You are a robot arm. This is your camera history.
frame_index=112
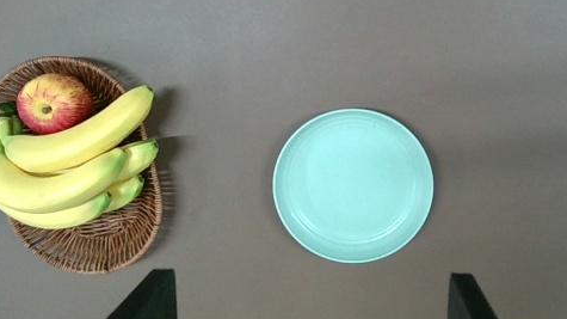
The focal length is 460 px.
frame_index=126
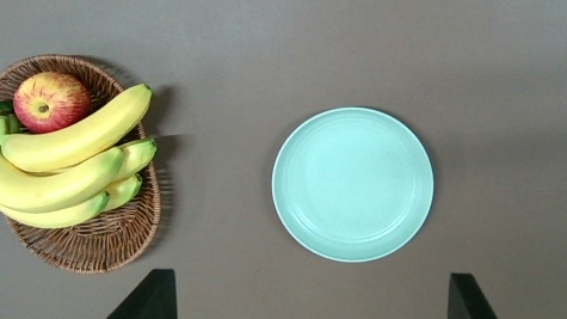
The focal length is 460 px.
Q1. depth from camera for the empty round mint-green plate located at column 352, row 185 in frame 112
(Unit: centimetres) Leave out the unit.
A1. 59.4

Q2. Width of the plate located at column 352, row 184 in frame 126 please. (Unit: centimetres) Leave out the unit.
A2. 20.1

